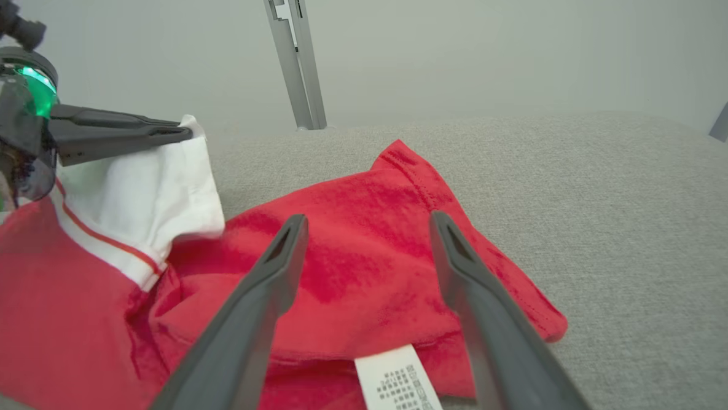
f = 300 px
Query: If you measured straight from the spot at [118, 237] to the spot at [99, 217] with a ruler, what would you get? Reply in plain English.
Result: The direct distance between the spot at [118, 237] and the spot at [99, 217] works out to 2.7 cm.
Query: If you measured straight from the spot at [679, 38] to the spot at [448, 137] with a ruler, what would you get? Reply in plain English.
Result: The direct distance between the spot at [679, 38] and the spot at [448, 137] works out to 65.6 cm.
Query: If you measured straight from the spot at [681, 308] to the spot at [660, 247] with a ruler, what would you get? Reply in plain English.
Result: The direct distance between the spot at [681, 308] and the spot at [660, 247] works out to 4.7 cm.
